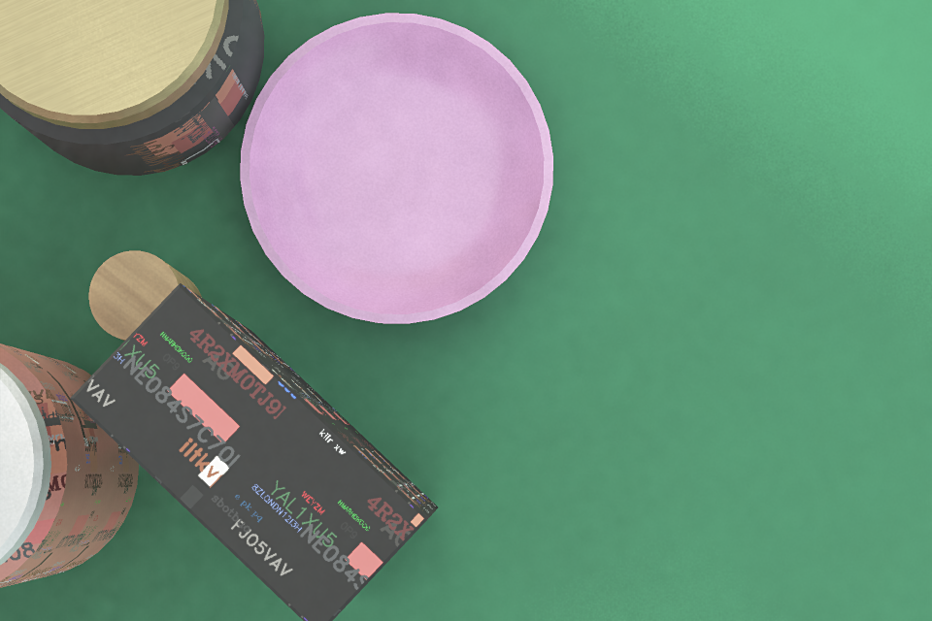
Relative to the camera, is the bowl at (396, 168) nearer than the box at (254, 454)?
No.
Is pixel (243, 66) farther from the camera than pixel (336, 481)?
Yes.
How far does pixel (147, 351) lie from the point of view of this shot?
21.3 inches.
